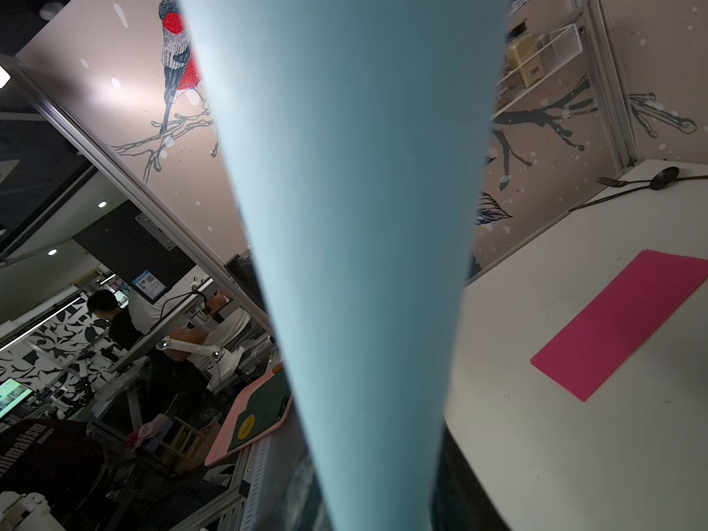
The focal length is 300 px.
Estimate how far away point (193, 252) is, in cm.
72.2
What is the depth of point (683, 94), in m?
0.611
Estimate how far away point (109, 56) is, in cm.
59.0
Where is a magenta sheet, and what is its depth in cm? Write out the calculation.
Pixel: (625, 322)
Edges: (556, 382), (683, 256)
Size in the image = √((683 − 556)² + (382 − 256)²) = 179 px
Actual size ≈ 29.8 cm
Depth = focal length × actual size ÷ size in the image = 300 × 29.8 ÷ 179 = 49.9 cm
